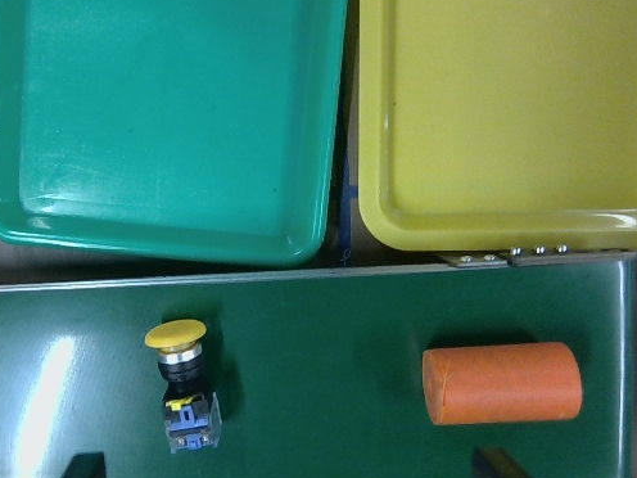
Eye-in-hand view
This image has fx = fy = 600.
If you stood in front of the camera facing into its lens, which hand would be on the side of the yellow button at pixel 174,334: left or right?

right

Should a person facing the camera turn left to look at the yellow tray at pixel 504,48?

yes

